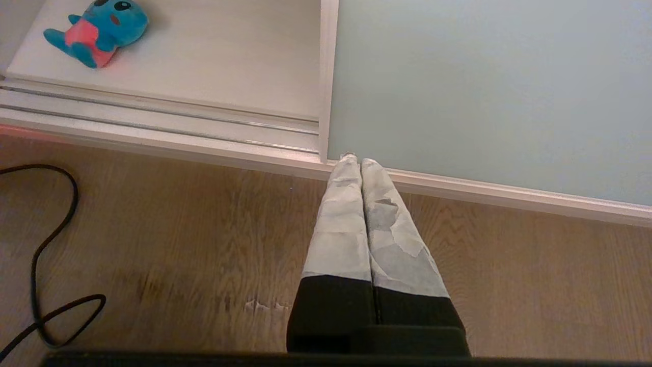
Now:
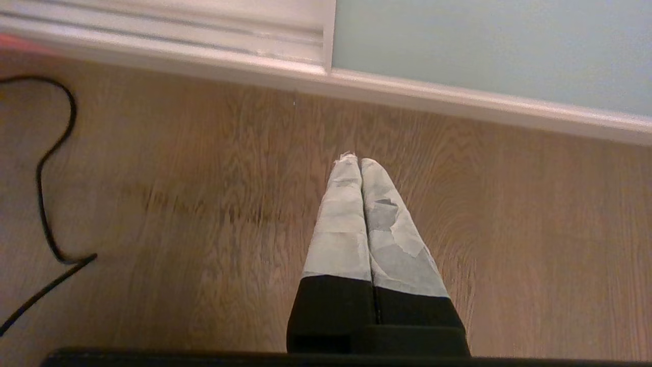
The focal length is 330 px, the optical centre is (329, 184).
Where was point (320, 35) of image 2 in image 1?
[315, 126]
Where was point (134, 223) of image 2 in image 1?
[128, 312]
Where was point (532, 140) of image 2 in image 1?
[524, 222]
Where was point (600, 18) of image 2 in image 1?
[576, 131]
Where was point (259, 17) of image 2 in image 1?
[258, 110]
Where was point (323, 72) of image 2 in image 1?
[319, 161]
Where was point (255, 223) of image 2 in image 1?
[251, 311]
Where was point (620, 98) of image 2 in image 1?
[604, 187]
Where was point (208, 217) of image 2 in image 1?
[203, 306]
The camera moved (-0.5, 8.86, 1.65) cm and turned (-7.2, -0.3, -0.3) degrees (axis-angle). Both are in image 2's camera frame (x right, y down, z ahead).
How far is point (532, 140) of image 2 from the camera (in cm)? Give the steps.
Same point in image 1: (524, 222)
Lens distortion: small
With the camera's turn undone = (524, 222) rotated by (7.2, 0.3, 0.3) degrees = (525, 181)
Disparity in y = 181 - 140 = 41 px
Pixels from centre = 181 - 184 = -3 px
Depth = (focal length * move down - pixels from centre * move ahead) / disparity = (330 * 8.86 - (-3) * 1.65) / 41 = (2923.8 - (-4.95)) / 41 = 2928.75 / 41 = 71.4 cm
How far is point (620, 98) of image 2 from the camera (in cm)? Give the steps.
Same point in image 1: (604, 187)
Lens distortion: small
With the camera's turn undone = (604, 187) rotated by (7.2, 0.3, 0.3) degrees = (609, 147)
Disparity in y = 147 - 98 = 49 px
Pixels from centre = 147 - 184 = -37 px
Depth = (focal length * move down - pixels from centre * move ahead) / disparity = (330 * 8.86 - (-37) * 1.65) / 49 = (2923.8 - (-61.05)) / 49 = 2984.85 / 49 = 60.9 cm
